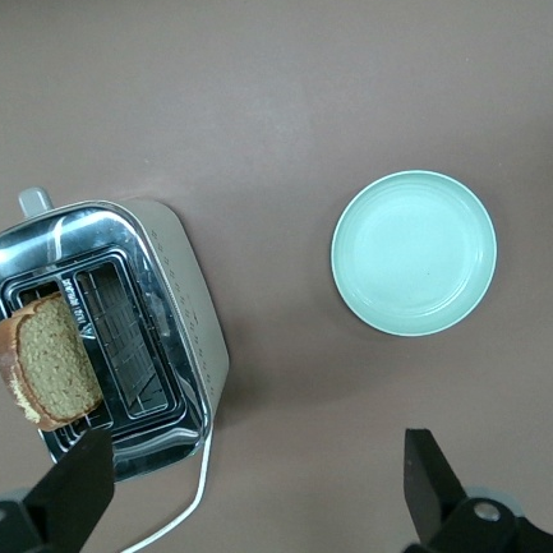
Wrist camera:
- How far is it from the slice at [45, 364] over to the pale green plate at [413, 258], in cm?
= 41.3
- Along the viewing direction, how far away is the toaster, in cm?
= 42.1
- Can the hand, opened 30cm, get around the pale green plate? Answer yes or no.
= Yes.
